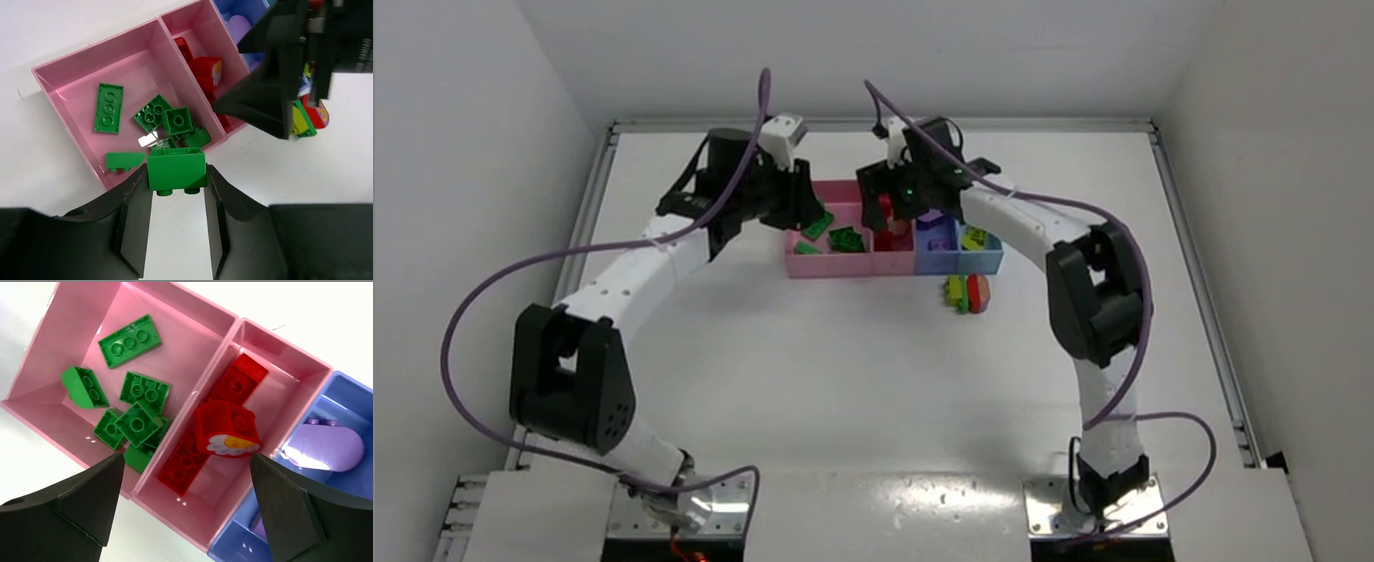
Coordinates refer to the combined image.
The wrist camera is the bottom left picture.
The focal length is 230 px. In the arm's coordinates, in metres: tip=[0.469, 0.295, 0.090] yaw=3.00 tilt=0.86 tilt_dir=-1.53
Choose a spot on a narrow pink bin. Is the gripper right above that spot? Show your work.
Narrow pink bin: pixel (291, 375)
Where the gripper would land: (197, 449)
Gap right in the picture ≈ 0.085 m
Gap up in the picture ≈ 0.068 m
Picture right, in the arm's axes = (cos(yaw), sin(yaw)) = (cos(3.00), sin(3.00)) = (-0.990, 0.141)
Picture up, in the arm's axes = (-sin(yaw), cos(yaw)) = (-0.141, -0.990)
Move = gap right × picture right + gap up × picture up = 0.085 × (-0.990, 0.141) + 0.068 × (-0.141, -0.990) = (-0.094, -0.055) m
Goal = tip + move = (0.469, 0.295) + (-0.094, -0.055) = (0.375, 0.240) m
Distance to move = √((-0.094)² + (-0.055)²) = 0.109 m
Lined up (within 0.02 m)? 0.109 ≥ 0.02, so no
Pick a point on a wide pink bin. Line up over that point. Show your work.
Wide pink bin: pixel (87, 317)
Where the gripper would land: (197, 449)
Gap right in the picture ≈ -0.118 m
Gap up in the picture ≈ 0.131 m
Picture right, in the arm's axes = (cos(yaw), sin(yaw)) = (cos(3.00), sin(3.00)) = (-0.990, 0.141)
Picture up, in the arm's axes = (-sin(yaw), cos(yaw)) = (-0.141, -0.990)
Move = gap right × picture right + gap up × picture up = -0.118 × (-0.990, 0.141) + 0.131 × (-0.141, -0.990) = (0.098, -0.146) m
Goal = tip + move = (0.469, 0.295) + (0.098, -0.146) = (0.567, 0.149) m
Distance to move = √(0.098² + (-0.146)²) = 0.176 m
Lined up before moving (within 0.02 m)? 0.176 ≥ 0.02, so no
